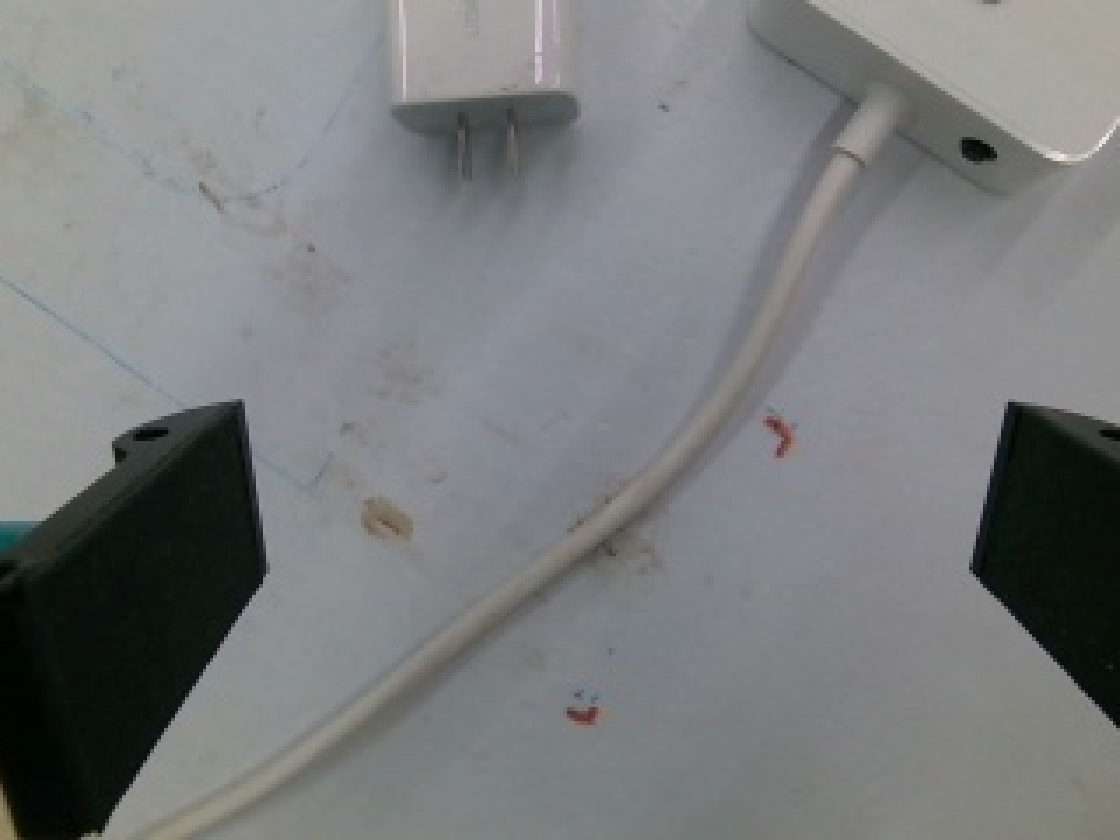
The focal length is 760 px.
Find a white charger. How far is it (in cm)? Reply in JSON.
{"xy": [481, 50], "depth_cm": 18.0}
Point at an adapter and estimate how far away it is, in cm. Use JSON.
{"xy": [1020, 75], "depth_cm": 16.6}
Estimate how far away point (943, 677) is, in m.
0.207
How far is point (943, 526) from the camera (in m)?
0.204
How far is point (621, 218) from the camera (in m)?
0.206
